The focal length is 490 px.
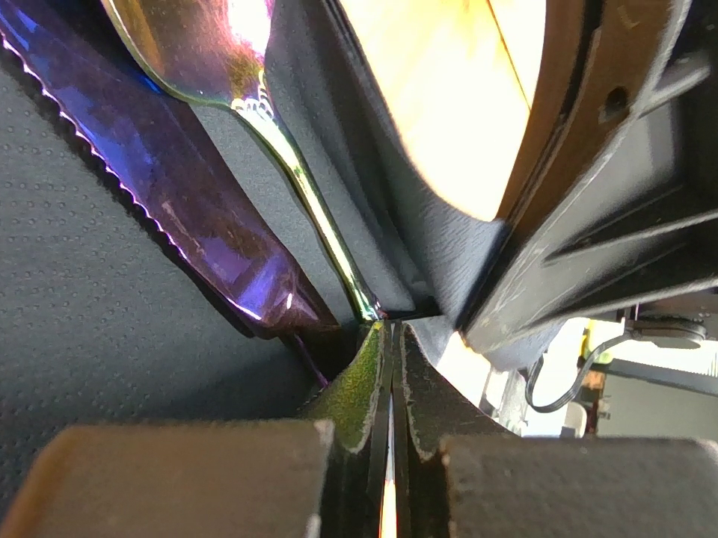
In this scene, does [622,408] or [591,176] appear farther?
[622,408]

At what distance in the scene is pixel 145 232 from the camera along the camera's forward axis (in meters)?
0.083

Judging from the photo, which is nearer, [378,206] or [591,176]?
[591,176]

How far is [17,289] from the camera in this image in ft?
0.225

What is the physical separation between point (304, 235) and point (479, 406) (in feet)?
0.781

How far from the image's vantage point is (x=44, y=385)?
0.240 feet

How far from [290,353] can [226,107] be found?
0.059 meters

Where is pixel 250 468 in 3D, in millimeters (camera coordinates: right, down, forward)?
(-7, 13, 32)

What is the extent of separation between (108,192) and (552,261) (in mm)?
109

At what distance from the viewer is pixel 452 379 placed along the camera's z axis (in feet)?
0.795

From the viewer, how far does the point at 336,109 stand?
0.122 meters

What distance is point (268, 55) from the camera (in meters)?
0.099

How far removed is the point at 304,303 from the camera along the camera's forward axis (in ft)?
0.393

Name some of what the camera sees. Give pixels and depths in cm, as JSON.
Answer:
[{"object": "gold spoon", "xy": [196, 39], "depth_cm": 8.2}, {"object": "serrated blade", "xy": [189, 214], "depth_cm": 8.8}]

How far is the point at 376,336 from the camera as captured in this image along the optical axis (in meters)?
0.128

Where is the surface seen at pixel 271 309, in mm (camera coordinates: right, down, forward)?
(-19, 9, 110)

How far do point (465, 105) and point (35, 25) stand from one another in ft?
0.555

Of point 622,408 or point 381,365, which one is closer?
point 381,365
